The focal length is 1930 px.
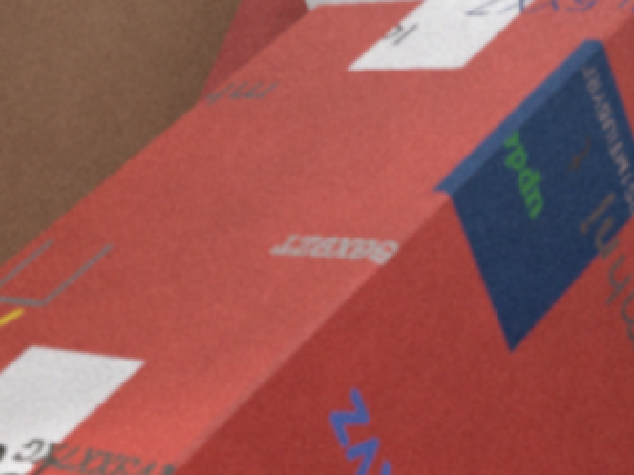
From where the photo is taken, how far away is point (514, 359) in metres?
0.28

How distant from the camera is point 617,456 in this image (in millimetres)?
295

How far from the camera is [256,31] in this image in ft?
1.79

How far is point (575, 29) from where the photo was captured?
29.4 cm

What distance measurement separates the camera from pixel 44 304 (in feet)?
0.91

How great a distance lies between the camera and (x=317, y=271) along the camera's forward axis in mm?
256
